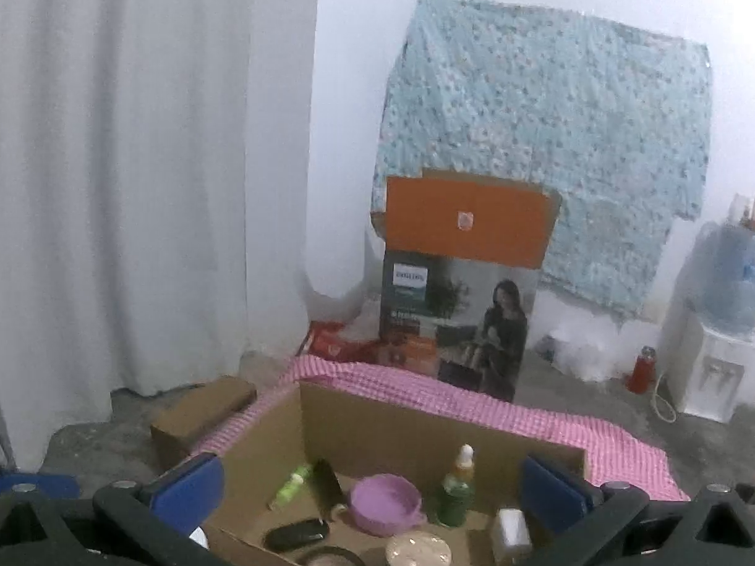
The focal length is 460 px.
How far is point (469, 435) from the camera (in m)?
0.44
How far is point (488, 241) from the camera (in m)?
1.16
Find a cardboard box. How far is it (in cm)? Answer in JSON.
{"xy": [467, 241], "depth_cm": 118.2}
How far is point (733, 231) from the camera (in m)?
1.24
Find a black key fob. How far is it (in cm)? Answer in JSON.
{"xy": [289, 537], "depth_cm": 40.9}
